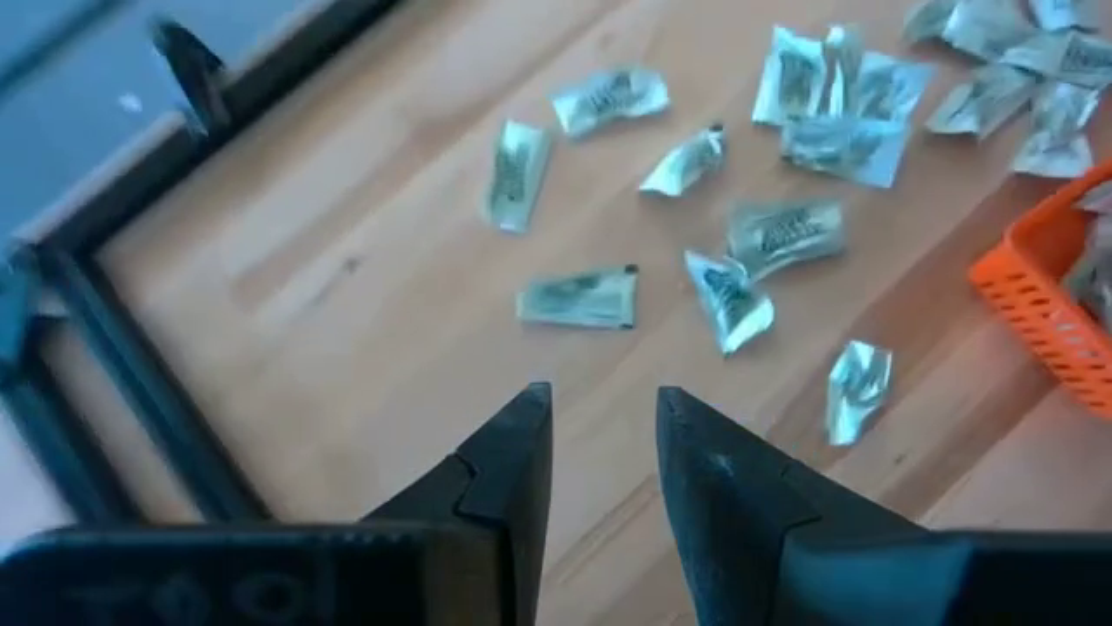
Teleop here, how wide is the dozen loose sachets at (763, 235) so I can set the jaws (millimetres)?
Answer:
34 millimetres.
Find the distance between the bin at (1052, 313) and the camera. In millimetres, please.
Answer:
244 millimetres.
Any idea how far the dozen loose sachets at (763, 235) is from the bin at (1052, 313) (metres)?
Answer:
0.127 metres.
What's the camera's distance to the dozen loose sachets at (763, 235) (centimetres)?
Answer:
29.4 centimetres.
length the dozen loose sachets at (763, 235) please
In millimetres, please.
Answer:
61 millimetres.
